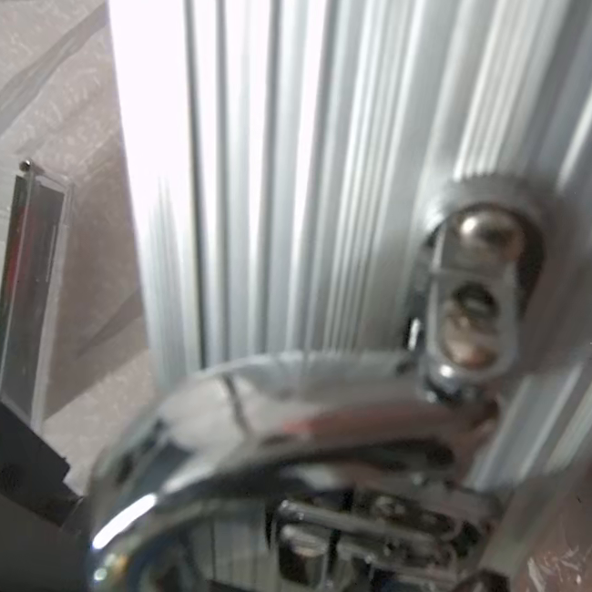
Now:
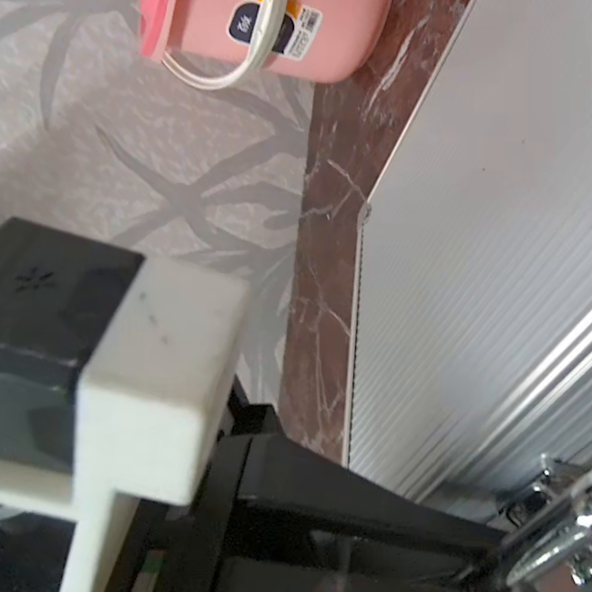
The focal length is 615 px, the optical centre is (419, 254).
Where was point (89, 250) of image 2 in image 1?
moved
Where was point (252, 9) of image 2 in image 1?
out of view
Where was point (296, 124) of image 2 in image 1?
hidden
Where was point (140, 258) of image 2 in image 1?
moved
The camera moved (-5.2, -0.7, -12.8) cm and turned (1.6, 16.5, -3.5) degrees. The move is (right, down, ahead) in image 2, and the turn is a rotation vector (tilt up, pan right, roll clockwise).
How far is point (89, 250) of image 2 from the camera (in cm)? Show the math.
Match in image 1: it moved, so can't triangulate
Estimated depth ≈ 11.1 cm
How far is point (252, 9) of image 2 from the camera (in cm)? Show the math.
Match in image 1: out of view, so can't triangulate
Estimated depth ≈ 49.0 cm
